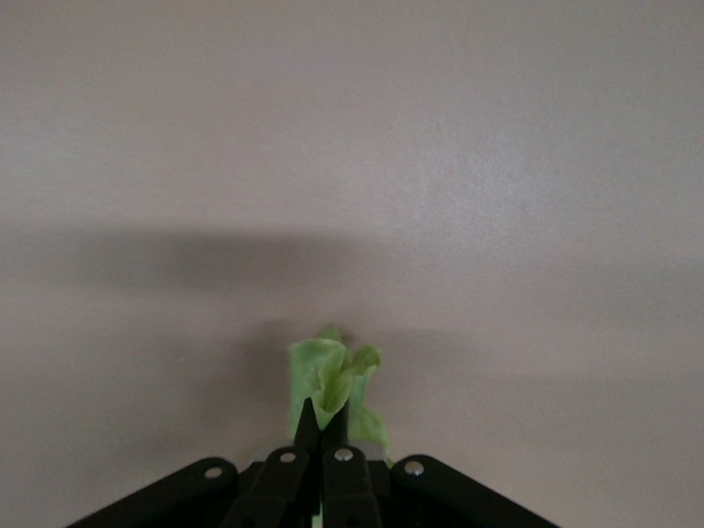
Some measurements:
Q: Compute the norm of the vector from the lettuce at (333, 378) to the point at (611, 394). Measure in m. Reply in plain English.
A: distance from the lettuce at (333, 378) to the point at (611, 394) is roughly 0.148 m
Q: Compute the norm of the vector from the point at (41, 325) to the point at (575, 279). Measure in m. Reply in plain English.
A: distance from the point at (41, 325) to the point at (575, 279) is roughly 0.263 m
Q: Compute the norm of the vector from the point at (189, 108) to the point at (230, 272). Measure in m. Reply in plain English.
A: distance from the point at (189, 108) to the point at (230, 272) is roughly 0.079 m
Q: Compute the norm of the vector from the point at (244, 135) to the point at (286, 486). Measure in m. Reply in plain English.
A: distance from the point at (244, 135) to the point at (286, 486) is roughly 0.155 m
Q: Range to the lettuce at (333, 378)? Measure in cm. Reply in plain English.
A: Seen from the camera, the lettuce at (333, 378) lies at a depth of 16.7 cm.
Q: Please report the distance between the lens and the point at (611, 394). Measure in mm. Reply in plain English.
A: The point at (611, 394) sits 214 mm from the camera.
